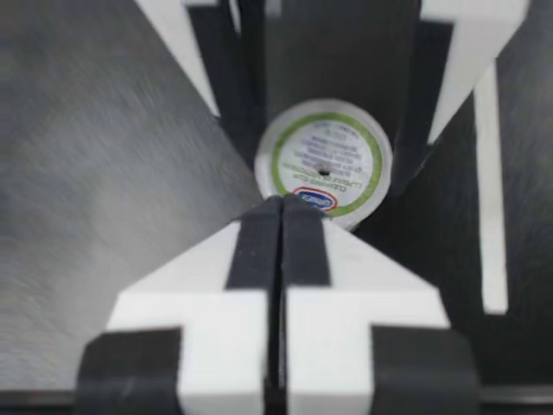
<question>Guess how far pixel <37, 103> is from the lens. Answer in millimetres. Answer in JSON.</question>
<answer>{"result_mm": 266}</answer>
<question>Along the viewing direction, how far away is pixel <240, 197> in millimetres? Answer in JSON.</question>
<answer>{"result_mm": 236}</answer>
<question>For this image, is the camera closer to pixel <391, 215> or not, when compared with pixel <13, 53>? Answer in JSON.</question>
<answer>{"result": true}</answer>
<question>How far are pixel <299, 297> and pixel <391, 215> from each other in millimetres? Answer in JSON.</question>
<answer>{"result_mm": 159}</answer>
<question>How far off is pixel <137, 55> from pixel <146, 269> in millimetres? Answer in JSON.</question>
<answer>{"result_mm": 105}</answer>
